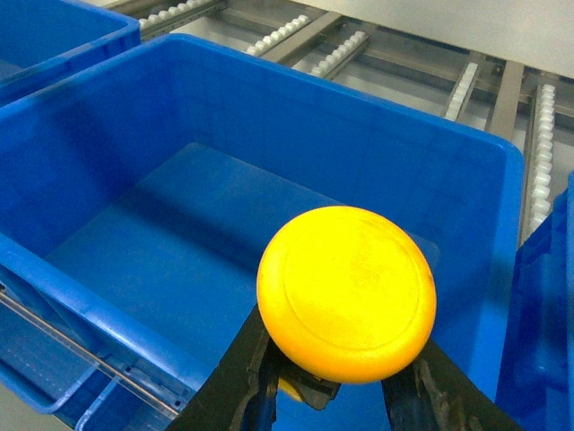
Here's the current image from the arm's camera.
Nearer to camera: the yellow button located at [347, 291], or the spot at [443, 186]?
The yellow button located at [347, 291]
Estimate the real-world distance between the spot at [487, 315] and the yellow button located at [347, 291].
7.4 inches
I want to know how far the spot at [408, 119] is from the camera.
14.3 inches
